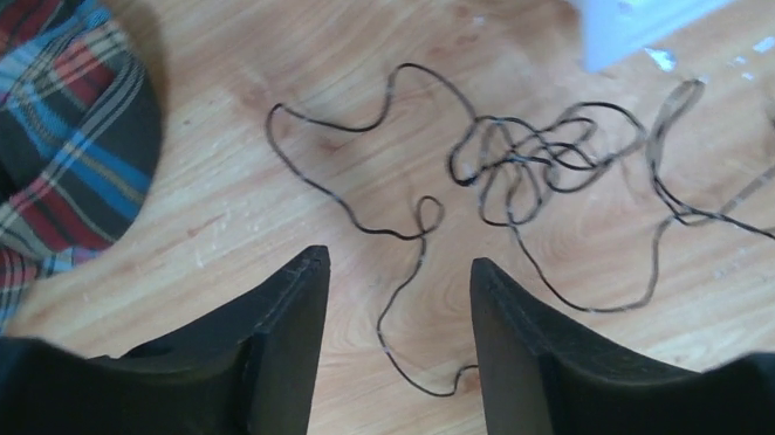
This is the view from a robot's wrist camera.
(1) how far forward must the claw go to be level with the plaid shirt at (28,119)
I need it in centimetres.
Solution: 6.2
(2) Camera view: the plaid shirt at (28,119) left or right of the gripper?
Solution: left
